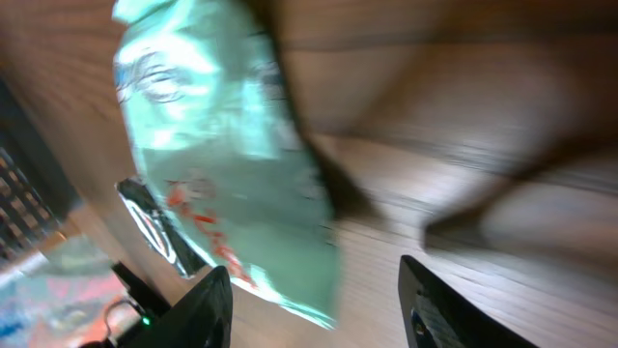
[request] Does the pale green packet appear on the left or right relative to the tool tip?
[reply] left
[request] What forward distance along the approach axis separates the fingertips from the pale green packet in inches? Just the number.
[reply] 0.5
